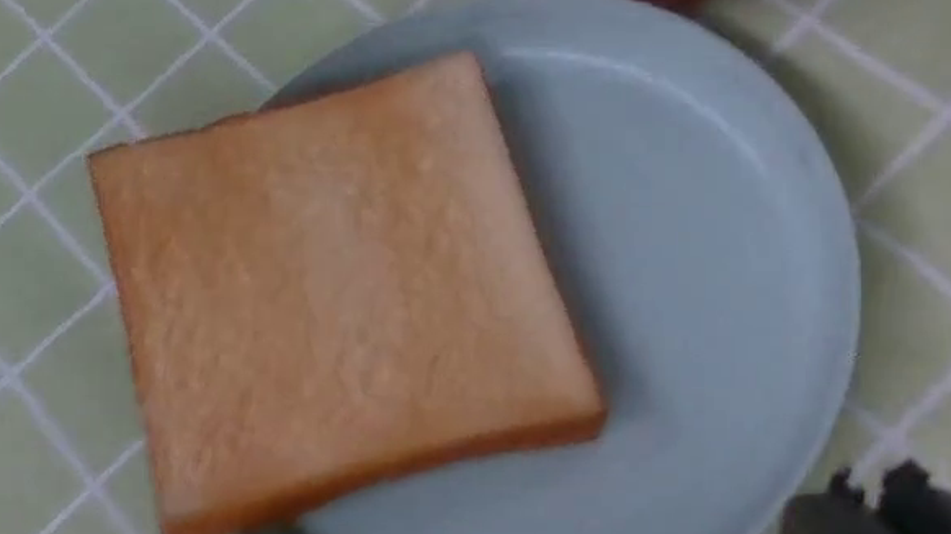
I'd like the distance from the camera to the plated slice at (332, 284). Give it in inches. About 16.2 in.
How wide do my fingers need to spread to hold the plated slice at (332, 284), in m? About 0.118 m.
